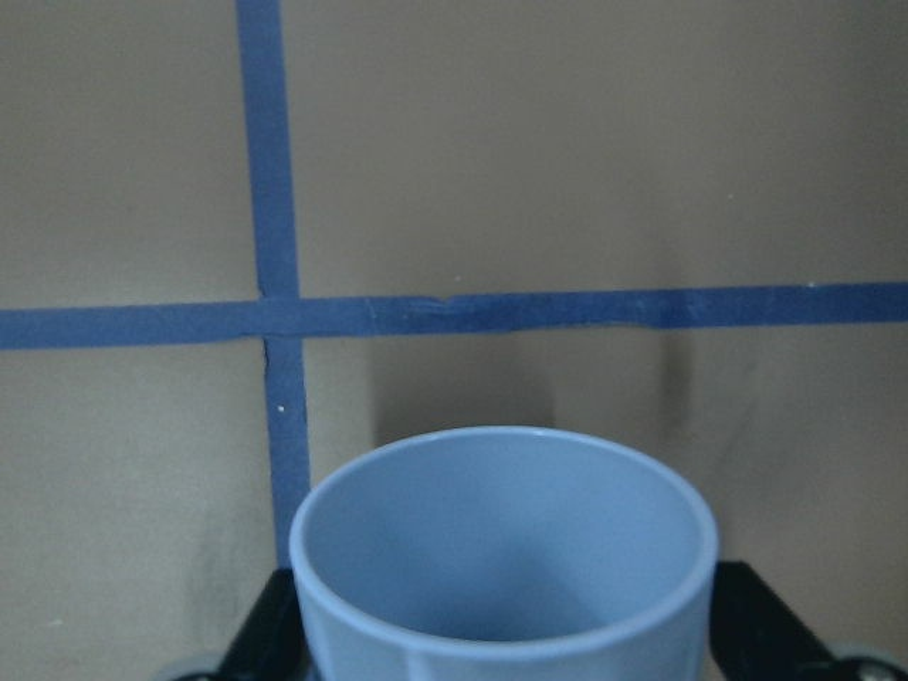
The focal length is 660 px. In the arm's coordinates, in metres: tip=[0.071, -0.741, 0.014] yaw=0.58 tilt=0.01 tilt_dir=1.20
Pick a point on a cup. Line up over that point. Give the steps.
Cup: at (497, 552)
Spot straight below the gripper: (506, 580)
Offset right in the picture ≈ -0.002 m
Offset up in the picture ≈ 0.012 m
Picture right, in the arm's axes = (cos(yaw), sin(yaw)) = (cos(0.58), sin(0.58)) = (0.836, 0.548)
Picture up, in the arm's axes = (-sin(yaw), cos(yaw)) = (-0.548, 0.836)
Move = offset right · picture right + offset up · picture up = -0.002 · (0.836, 0.548) + 0.012 · (-0.548, 0.836) = (-0.008, 0.009) m
New position = tip + move = (0.071, -0.741) + (-0.008, 0.009) = (0.063, -0.732) m
Distance to move = √((-0.008)² + 0.009²) = 0.012 m
Already lined up (within 0.02 m)? 0.012 < 0.02, so yes
